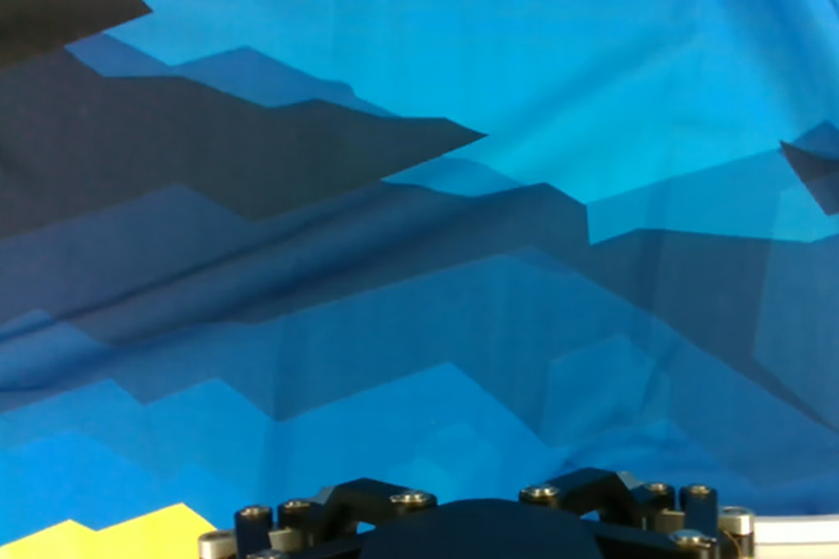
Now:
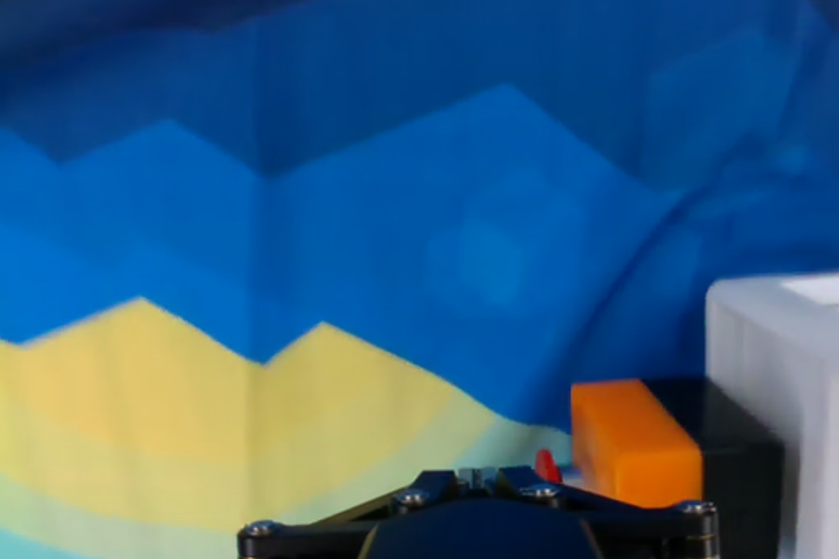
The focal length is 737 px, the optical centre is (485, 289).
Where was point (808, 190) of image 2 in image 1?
[674, 449]
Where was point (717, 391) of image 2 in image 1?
out of view
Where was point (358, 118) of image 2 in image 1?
[344, 383]
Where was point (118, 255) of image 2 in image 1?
[171, 469]
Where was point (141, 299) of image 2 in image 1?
[181, 503]
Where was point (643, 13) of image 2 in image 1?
[544, 321]
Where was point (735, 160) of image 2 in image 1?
[615, 424]
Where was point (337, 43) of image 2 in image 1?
[334, 334]
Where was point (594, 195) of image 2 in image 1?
[509, 444]
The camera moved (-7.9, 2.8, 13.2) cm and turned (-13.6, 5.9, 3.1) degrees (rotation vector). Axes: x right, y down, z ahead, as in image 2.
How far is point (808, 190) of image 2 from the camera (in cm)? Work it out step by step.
Same point in image 1: (674, 449)
Lens distortion: small
Without the rotation = (674, 449) rotated by (13.6, -5.9, -3.1) degrees = (595, 262)
Disparity in x = 595 - 808 = -213 px
Pixels from centre = 595 - 485 = 110 px
Depth = (focal length * move right - pixels from centre * move ahead) / disparity = (737 * (-7.9) - 110 * 13.2) / (-213) = (-5822.3 - 1452) / (-213) = -7274.3 / (-213) = 34.2 cm
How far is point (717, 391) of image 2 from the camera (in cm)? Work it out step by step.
Same point in image 1: out of view, so can't triangulate
Depth by eye ~ 33.8 cm
